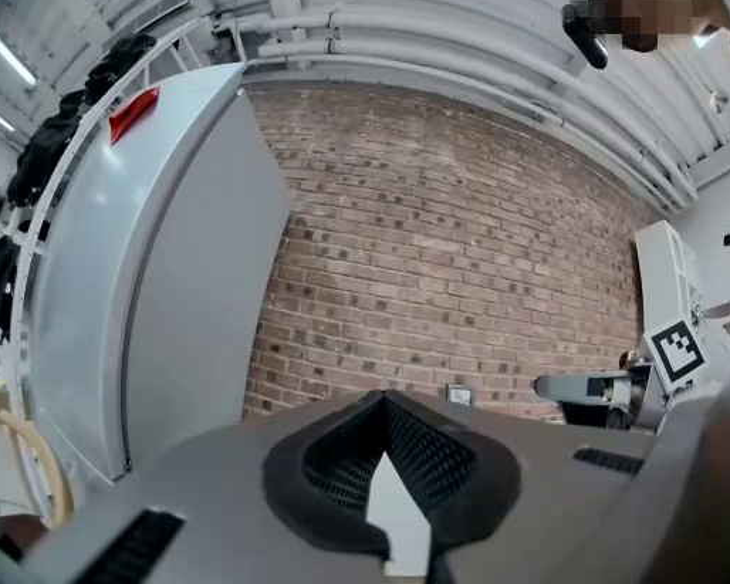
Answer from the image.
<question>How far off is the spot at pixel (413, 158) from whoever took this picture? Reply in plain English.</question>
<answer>It's 94.3 cm away.</answer>
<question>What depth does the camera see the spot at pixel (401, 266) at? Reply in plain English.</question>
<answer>About 85.0 cm.</answer>
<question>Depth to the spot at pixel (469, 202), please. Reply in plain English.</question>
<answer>Estimated at 89.8 cm.</answer>
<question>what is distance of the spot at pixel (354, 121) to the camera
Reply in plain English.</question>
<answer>Close to 99.6 cm.</answer>
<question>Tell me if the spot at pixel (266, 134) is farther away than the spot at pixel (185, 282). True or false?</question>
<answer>true</answer>
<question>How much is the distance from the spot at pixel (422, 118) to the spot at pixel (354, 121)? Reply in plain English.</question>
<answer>About 39.0 cm apart.</answer>
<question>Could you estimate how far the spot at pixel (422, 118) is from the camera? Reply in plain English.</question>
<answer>Maybe 99.9 cm.</answer>
